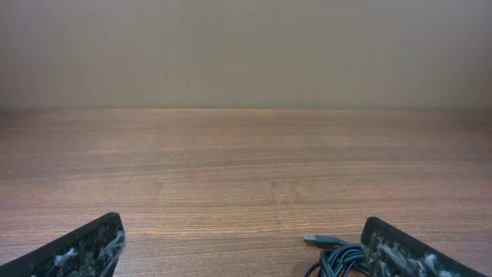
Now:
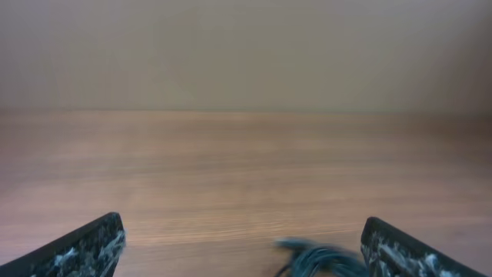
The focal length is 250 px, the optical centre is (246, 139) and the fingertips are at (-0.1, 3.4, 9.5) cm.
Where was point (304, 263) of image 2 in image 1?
[335, 263]
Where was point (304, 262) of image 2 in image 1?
[335, 262]
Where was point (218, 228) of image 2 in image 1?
[245, 224]
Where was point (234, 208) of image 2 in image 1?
[260, 205]
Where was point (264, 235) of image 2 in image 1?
[291, 233]
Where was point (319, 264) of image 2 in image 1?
[352, 264]
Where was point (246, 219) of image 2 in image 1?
[274, 216]
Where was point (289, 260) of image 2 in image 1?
[319, 259]
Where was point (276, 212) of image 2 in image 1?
[304, 210]
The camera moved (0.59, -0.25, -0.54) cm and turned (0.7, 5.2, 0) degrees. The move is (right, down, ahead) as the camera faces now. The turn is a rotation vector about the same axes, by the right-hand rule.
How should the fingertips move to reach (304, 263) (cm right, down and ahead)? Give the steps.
Same point in image 1: (335, 263)
Lens distortion: small
Without the rotation = (335, 263) rotated by (-0.7, -5.2, 0) degrees = (311, 263)
Parallax in x = 311 - 304 = 7 px, too small to triangulate
Estimated depth: about 27.2 cm
Right of the camera = (x - centre x) * depth / focal length = (304 - 246) * 27.2 / 250 = 6.3 cm
Down from the camera = (y - centre y) * depth / focal length = (263 - 139) * 27.2 / 250 = 13.5 cm
Offset = (right, down, depth) - fingertips = (6.3, 13.5, 27.2) - (-0.1, 3.4, 9.5) = (6.4, 10.1, 17.7) cm
Would closing now pinch that exact spot? no
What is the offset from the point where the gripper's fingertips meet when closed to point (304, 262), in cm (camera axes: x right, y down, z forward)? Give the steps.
Same point in image 1: (335, 262)
Lens distortion: small
Without the rotation = (335, 262) rotated by (-0.7, -5.2, 0) degrees = (311, 262)
Parallax in x = 311 - 304 = 7 px, too small to triangulate
Estimated depth: about 27.3 cm
Right of the camera: about 6.3 cm
Down from the camera: about 13.6 cm
Offset = (right, down, depth) - fingertips = (6.3, 13.6, 27.3) - (-0.1, 3.4, 9.5) = (6.4, 10.2, 17.8) cm
Would closing now pinch that exact spot? no
